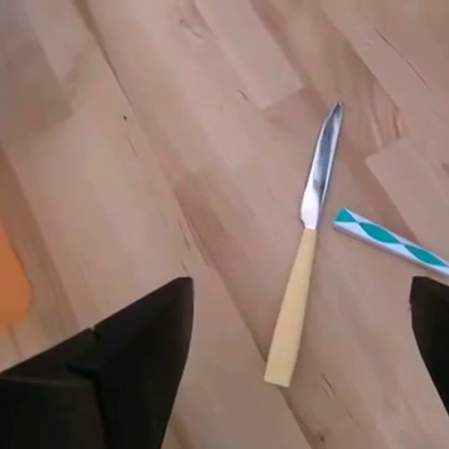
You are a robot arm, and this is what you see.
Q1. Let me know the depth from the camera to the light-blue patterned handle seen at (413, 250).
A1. 28.4 cm

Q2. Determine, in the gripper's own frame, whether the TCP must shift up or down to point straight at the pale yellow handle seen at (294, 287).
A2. down

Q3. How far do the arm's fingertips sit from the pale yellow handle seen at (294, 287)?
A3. 18.4 cm

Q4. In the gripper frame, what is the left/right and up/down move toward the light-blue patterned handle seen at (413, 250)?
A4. right 9.2 cm, then down 5.6 cm

